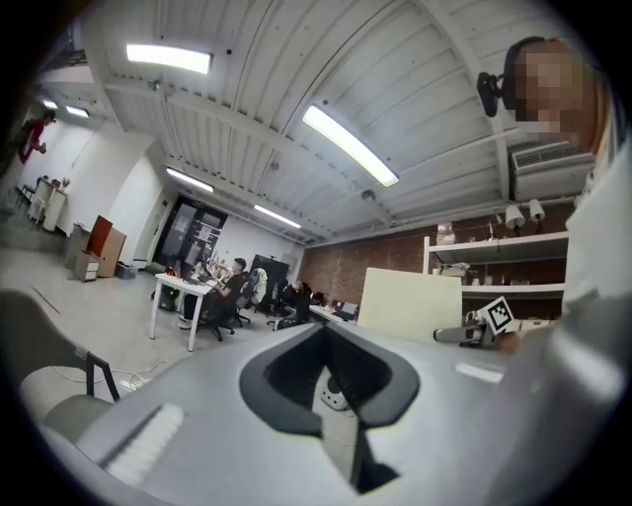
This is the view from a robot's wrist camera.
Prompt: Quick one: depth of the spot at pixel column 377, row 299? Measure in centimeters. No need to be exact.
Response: 33

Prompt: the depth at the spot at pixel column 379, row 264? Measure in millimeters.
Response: 2713

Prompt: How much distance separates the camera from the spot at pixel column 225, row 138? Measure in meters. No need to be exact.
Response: 1.78

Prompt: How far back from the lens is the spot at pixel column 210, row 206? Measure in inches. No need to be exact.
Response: 154

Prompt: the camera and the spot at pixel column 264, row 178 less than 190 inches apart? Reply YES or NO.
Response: YES

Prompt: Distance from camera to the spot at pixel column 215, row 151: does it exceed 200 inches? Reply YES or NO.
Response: NO

